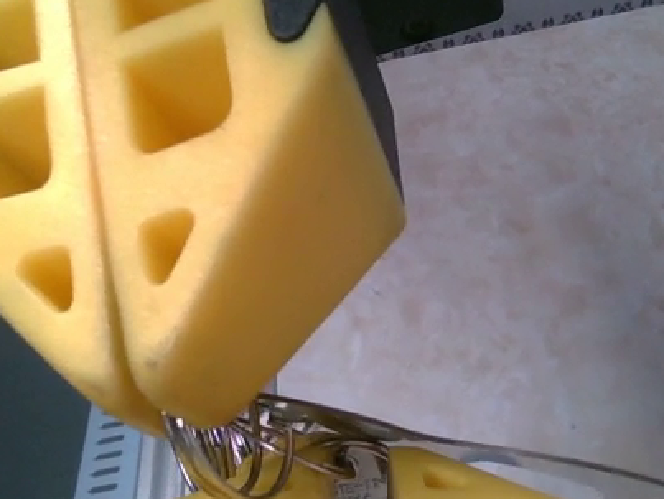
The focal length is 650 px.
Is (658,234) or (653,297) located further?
(658,234)

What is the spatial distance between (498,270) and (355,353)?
12.0 cm

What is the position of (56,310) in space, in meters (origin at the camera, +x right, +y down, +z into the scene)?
(-0.025, 0.006, 0.060)

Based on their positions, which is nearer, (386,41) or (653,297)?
(386,41)

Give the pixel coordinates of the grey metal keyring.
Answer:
(229, 460)

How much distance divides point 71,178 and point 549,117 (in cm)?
56.4

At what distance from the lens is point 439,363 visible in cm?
42.2

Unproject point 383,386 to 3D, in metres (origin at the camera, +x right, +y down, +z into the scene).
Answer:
(0.033, 0.088, 0.419)

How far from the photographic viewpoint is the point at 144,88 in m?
0.064

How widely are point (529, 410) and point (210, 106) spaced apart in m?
0.364

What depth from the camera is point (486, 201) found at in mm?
514

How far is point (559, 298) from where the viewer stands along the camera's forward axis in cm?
43.8

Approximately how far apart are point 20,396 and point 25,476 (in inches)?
2.58

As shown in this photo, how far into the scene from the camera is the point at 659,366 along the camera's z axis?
390 millimetres

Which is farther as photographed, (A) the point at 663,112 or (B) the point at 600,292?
(A) the point at 663,112

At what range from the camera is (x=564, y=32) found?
2.154 ft

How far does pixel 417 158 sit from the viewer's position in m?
0.564

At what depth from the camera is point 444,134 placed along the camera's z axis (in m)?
0.580
